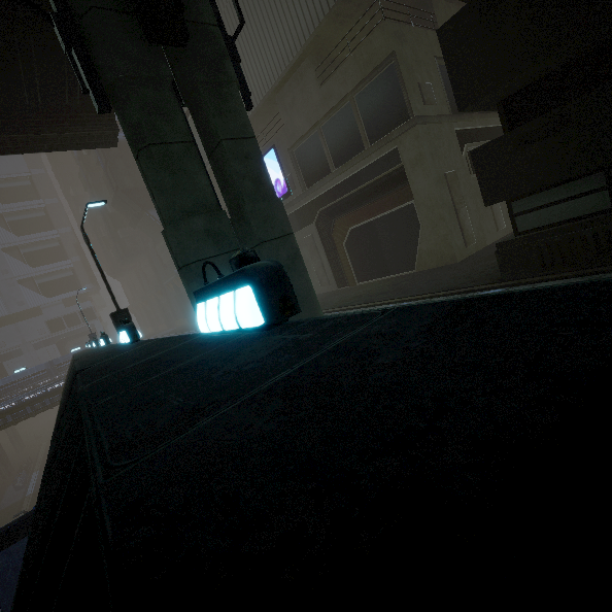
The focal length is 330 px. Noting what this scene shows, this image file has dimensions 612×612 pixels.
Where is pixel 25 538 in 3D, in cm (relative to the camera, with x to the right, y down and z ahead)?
(-757, 627, 880)

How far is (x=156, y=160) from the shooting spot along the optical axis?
481 centimetres

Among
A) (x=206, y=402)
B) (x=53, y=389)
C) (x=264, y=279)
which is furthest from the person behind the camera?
(x=53, y=389)

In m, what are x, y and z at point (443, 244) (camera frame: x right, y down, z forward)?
(6.11, -2.70, 14.70)

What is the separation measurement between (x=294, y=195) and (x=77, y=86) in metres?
11.7

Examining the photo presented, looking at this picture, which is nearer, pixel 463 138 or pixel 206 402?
pixel 206 402

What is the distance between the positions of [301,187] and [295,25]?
7624mm

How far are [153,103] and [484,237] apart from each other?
1571 centimetres

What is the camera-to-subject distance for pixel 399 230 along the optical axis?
1619cm

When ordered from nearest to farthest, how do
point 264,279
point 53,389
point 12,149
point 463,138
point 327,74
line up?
point 264,279 → point 12,149 → point 463,138 → point 327,74 → point 53,389

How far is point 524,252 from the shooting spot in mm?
8423

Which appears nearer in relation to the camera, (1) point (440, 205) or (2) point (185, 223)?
(2) point (185, 223)

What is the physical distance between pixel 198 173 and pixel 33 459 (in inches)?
2765

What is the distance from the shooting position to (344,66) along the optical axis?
603 inches

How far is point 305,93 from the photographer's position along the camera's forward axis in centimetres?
1755

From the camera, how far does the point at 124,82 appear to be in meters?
4.68

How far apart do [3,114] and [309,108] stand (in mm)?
12949

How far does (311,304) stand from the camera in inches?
239

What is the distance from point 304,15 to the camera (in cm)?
1608

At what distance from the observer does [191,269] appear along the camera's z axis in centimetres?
500

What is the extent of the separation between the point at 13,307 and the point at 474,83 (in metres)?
75.9

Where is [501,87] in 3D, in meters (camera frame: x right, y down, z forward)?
(4.53, -5.07, 7.73)

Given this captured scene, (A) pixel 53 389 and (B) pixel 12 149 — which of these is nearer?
(B) pixel 12 149
